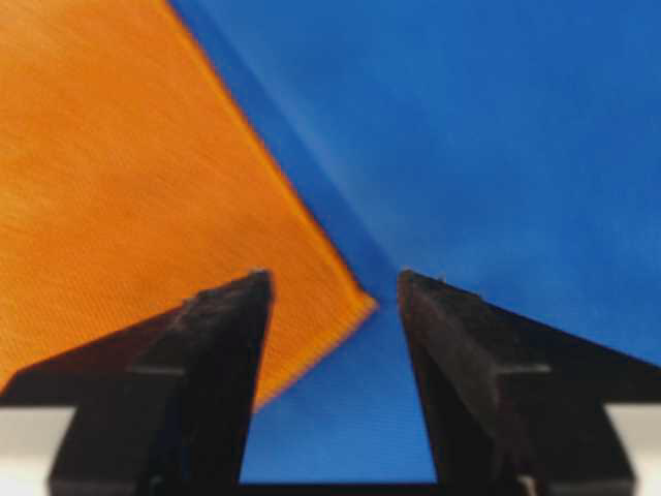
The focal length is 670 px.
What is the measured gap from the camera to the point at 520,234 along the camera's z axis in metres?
0.251

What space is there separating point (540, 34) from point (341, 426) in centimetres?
17.5

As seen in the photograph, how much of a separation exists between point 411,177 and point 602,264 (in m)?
0.077

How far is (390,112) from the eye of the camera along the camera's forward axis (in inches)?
10.61

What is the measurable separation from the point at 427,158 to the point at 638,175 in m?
0.079

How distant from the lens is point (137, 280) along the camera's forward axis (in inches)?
10.12

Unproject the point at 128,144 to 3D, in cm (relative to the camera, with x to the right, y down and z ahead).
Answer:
(-8.0, -4.6, 27.3)

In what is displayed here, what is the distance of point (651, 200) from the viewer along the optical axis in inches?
9.83

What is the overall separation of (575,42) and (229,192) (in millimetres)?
152

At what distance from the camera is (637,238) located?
24.6cm

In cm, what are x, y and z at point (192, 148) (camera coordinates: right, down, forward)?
(-5.4, -4.4, 27.0)

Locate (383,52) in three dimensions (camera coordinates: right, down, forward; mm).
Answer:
(24, -85, 278)

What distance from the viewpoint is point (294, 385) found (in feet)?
0.806

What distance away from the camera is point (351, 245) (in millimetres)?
255

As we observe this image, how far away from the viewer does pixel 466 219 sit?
254 mm

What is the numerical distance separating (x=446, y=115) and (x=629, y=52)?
7.7 cm

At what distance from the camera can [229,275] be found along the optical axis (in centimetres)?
25.5

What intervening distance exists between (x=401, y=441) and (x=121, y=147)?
0.159 m
